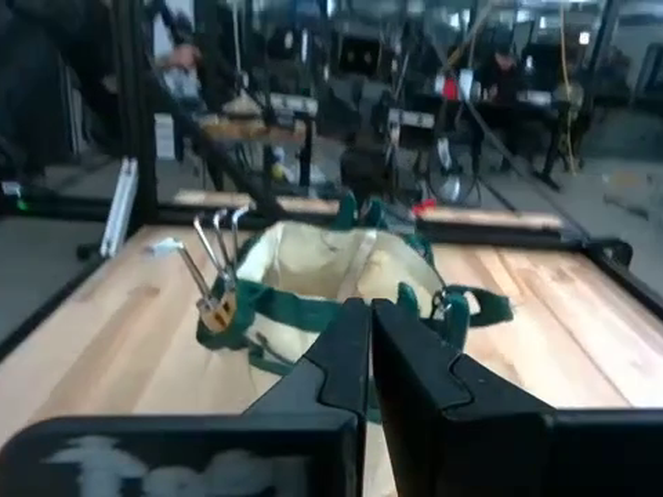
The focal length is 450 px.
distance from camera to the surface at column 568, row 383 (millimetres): 445
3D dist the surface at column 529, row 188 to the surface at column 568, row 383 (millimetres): 4029
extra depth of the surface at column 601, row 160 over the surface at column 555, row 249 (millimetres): 3788
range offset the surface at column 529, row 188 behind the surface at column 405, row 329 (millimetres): 4004
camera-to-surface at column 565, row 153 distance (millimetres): 4504
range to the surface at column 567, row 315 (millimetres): 565
